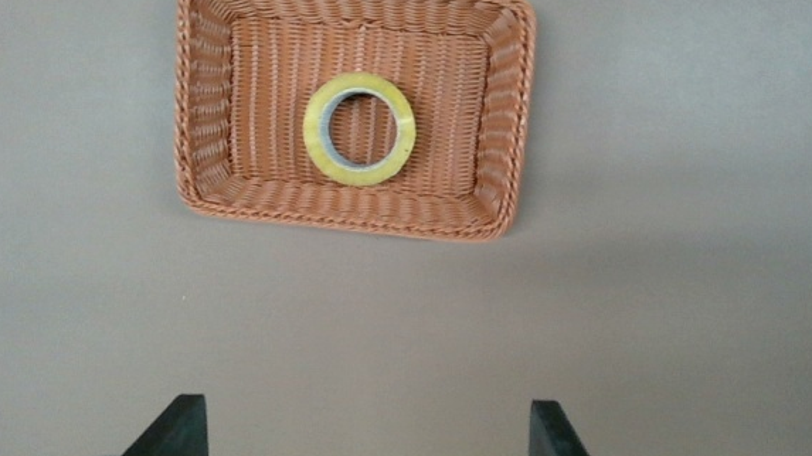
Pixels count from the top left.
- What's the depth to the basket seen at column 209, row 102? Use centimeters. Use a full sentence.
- The estimated depth of the basket seen at column 209, row 102 from the camera is 57.2 centimeters.
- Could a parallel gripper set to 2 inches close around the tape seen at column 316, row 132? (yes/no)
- No
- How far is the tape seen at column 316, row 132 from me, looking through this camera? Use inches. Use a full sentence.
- From the lens, the tape seen at column 316, row 132 is about 22.3 inches away.
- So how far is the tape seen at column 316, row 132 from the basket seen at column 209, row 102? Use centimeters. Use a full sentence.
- The real-world distance between the tape seen at column 316, row 132 and the basket seen at column 209, row 102 is approximately 11.9 centimeters.
